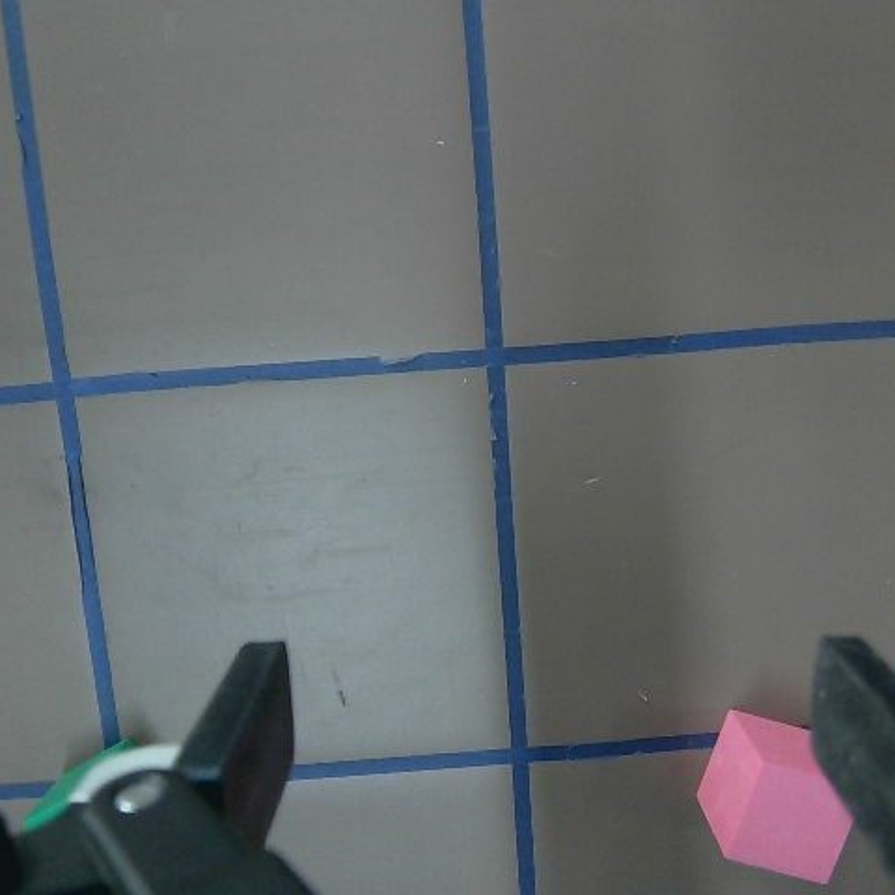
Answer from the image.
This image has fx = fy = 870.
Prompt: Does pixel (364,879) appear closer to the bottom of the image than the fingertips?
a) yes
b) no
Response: a) yes

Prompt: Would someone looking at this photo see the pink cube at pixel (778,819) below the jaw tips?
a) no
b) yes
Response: b) yes

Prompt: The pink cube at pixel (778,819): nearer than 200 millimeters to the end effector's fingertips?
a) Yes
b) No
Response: b) No

